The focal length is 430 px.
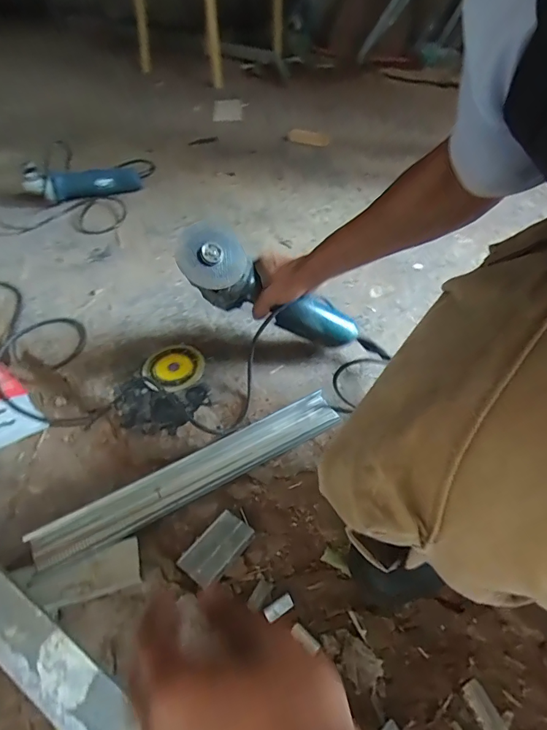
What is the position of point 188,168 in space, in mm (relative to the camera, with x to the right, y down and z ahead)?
(-228, -528, 1154)

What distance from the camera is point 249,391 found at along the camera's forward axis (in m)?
0.638

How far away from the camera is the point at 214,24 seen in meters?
1.928

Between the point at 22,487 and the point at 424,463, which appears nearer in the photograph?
the point at 424,463

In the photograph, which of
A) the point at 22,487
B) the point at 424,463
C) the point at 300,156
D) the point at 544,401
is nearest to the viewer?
the point at 544,401

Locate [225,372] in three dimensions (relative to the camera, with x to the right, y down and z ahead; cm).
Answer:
(-7.4, 1.2, 66.5)

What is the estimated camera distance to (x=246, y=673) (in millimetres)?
191

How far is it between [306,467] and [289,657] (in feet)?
1.260

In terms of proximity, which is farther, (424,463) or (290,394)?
(290,394)

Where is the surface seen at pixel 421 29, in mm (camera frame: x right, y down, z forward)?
(627, -1422, 1818)

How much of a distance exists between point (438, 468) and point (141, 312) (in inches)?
27.62

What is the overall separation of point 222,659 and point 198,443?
40.7cm

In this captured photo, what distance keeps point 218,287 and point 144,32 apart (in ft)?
7.223

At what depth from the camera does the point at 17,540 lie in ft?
1.717

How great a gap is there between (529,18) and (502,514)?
234 millimetres

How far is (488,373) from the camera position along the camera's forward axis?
149 millimetres

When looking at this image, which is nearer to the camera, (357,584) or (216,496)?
(357,584)

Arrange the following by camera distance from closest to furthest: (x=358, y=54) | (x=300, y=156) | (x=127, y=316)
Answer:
(x=127, y=316) < (x=300, y=156) < (x=358, y=54)

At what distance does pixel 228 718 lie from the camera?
179 mm

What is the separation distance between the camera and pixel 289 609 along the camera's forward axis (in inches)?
19.48

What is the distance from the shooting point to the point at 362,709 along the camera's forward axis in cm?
43.1

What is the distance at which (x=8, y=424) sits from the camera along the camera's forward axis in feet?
2.072

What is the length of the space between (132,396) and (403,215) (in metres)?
0.446
